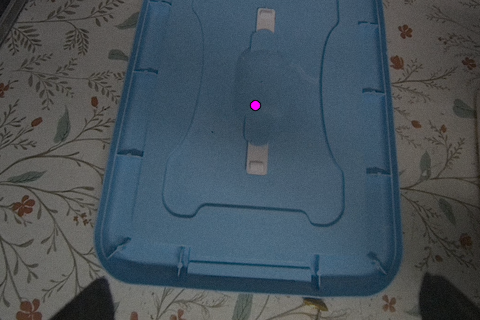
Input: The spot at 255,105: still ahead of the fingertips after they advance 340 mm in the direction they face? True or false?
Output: false
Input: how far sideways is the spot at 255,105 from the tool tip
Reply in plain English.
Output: Around 8 mm left.
